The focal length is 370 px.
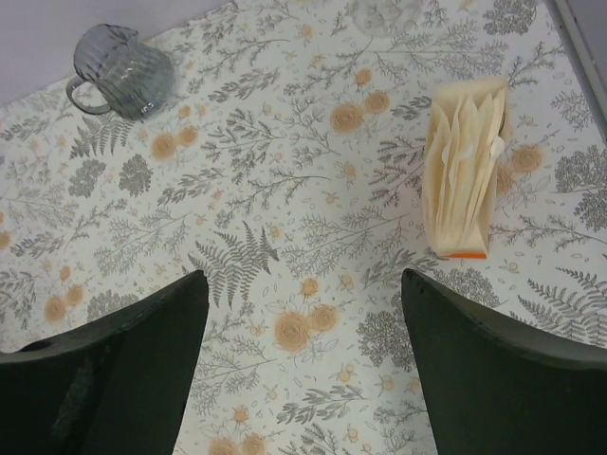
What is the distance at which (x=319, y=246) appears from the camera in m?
0.44

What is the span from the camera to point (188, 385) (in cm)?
12.1

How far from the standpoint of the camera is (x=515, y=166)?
1.291 feet

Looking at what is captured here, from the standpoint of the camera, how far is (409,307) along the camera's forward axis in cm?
13.9

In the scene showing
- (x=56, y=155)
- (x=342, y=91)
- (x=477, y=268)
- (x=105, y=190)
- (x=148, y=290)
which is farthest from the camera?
(x=56, y=155)

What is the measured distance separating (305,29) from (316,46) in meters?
0.03

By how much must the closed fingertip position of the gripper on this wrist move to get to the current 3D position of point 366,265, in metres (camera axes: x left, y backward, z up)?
(-0.069, -0.274, -0.020)

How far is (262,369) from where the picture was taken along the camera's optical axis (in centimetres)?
44.1

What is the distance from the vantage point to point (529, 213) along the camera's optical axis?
0.38 metres

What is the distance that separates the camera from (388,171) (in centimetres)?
43.1

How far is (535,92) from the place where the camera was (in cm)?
39.8

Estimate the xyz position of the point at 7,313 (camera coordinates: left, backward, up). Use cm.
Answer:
(46.1, -56.4, -12.6)

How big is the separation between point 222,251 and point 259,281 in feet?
0.21

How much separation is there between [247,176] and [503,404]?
43.9 cm

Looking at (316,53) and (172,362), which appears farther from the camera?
(316,53)

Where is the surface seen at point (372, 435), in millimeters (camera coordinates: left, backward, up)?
(-70, -397, -220)

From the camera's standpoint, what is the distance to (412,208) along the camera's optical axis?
1.373 feet

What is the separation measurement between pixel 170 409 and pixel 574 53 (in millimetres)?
506

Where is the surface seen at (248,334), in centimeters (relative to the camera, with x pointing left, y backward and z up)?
(7.2, -45.2, -12.5)

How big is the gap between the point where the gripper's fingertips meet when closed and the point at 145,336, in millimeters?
69

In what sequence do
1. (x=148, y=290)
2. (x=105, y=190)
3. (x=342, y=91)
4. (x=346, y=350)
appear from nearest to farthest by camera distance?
(x=346, y=350), (x=342, y=91), (x=148, y=290), (x=105, y=190)

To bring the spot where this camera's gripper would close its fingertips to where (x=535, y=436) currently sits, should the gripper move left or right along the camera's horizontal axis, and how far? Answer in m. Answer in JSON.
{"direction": "right", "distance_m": 0.042}

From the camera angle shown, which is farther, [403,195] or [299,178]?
[299,178]

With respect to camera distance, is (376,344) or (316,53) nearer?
(376,344)

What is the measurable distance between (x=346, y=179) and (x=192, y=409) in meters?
0.34

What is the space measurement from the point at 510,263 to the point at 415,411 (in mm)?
185

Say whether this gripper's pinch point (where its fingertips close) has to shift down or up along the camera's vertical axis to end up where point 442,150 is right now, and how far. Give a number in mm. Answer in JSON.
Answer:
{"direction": "up", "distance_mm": 88}
